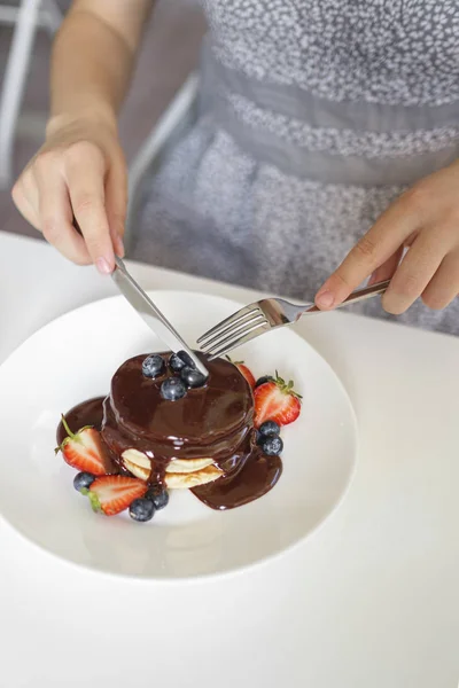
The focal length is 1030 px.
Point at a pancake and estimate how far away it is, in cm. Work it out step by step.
Pixel: (181, 434)
Edge pixels: (83, 401), (280, 468)
Apparent size = √((280 - 83)² + (468 - 401)²) = 208 px
Physical size ≈ 15.0 cm
Depth = focal length · physical size / apparent size = 1030 · 15.0 / 208 = 74.3 cm
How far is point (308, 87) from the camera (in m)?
0.949
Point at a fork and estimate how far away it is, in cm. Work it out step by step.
Pixel: (269, 319)
Edge pixels: (197, 342), (388, 282)
Apparent size = √((388 - 197)² + (342 - 282)²) = 200 px
Physical size ≈ 14.8 cm
Depth = focal length · physical size / apparent size = 1030 · 14.8 / 200 = 76.2 cm
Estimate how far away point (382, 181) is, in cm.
97.9
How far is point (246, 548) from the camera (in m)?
0.685
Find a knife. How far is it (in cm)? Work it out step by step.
Pixel: (152, 314)
Edge pixels: (115, 257), (205, 376)
Apparent size = √((205 - 115)² + (376 - 257)²) = 149 px
Physical size ≈ 10.8 cm
Depth = focal length · physical size / apparent size = 1030 · 10.8 / 149 = 74.7 cm
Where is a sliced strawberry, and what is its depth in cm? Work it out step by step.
Pixel: (115, 493)
Edge pixels: (90, 499), (147, 485)
Apparent size = √((147 - 90)² + (499 - 485)²) = 59 px
Physical size ≈ 4.1 cm
Depth = focal length · physical size / apparent size = 1030 · 4.1 / 59 = 71.6 cm
